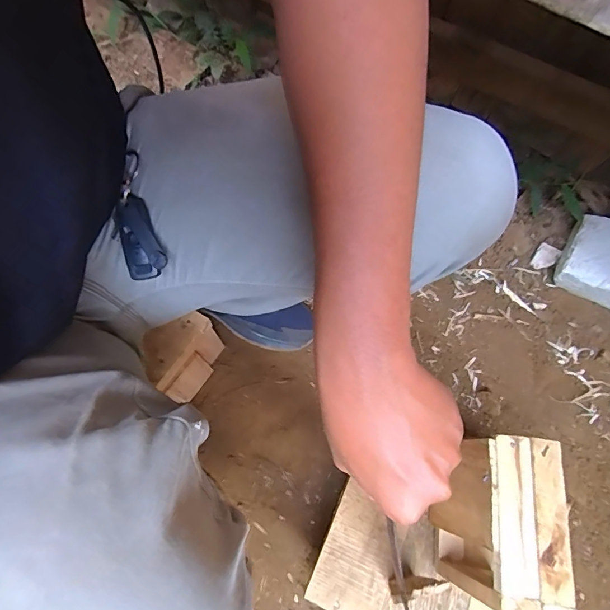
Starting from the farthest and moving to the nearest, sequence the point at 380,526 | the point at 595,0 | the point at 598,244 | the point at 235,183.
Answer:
the point at 598,244
the point at 380,526
the point at 235,183
the point at 595,0

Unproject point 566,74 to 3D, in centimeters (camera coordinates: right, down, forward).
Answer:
(39.1, -34.4, 61.3)

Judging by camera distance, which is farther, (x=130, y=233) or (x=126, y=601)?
(x=130, y=233)

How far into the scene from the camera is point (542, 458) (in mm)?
392

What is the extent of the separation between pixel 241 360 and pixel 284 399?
3.66 inches

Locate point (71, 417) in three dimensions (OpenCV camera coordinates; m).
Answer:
(-0.137, 0.066, 0.240)

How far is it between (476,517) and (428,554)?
13.5cm

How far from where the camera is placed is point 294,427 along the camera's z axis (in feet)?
2.030

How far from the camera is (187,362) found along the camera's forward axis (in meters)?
0.545

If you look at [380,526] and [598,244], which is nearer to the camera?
[380,526]

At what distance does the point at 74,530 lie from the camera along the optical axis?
18.2cm

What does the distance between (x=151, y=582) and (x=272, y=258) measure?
9.60 inches

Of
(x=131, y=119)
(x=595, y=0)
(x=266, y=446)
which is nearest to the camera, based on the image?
(x=595, y=0)

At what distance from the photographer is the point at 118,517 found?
0.623 feet

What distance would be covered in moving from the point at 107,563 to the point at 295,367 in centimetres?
49.1

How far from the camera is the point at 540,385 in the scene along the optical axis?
0.700m

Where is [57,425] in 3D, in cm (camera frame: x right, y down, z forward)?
(-13.9, 6.8, 23.1)

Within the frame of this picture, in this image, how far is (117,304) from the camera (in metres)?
0.407

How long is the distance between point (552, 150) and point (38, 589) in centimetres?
92.7

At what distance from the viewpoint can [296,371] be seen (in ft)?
2.155

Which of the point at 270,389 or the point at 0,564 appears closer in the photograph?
the point at 0,564

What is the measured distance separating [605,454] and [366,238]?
0.705 metres

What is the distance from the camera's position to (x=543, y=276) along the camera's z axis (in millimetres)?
809
